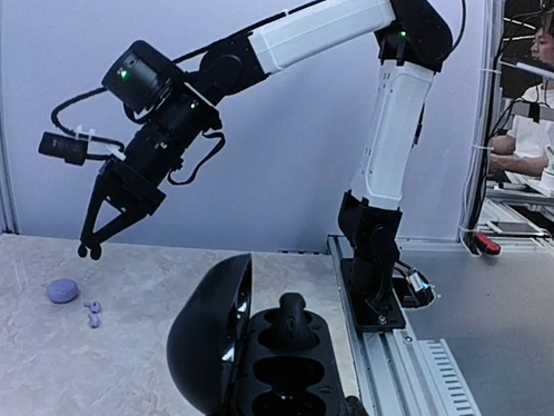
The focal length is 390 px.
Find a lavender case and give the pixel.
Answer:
[62,291]

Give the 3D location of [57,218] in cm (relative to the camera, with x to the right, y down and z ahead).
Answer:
(-49.3, 2.1, 79.0)

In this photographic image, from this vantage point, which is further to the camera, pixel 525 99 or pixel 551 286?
pixel 525 99

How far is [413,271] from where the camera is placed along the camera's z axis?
0.611m

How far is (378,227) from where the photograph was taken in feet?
1.653

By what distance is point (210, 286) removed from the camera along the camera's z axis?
0.079m

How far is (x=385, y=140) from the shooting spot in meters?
0.474

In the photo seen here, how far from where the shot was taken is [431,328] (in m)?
0.490

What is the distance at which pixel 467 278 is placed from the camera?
62.3 cm

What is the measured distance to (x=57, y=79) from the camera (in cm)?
69.2

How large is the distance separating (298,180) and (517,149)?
1.144 meters

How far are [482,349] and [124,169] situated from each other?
48.3 cm

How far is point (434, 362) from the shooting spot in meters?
0.426

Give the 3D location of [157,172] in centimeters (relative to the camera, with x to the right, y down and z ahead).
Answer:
(-12.9, -3.8, 41.0)

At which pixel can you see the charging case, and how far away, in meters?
(285, 403), 0.073 meters

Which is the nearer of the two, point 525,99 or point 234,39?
point 234,39

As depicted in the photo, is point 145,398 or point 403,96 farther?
point 403,96

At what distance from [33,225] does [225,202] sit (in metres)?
0.470

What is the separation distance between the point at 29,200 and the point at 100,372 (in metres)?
0.571
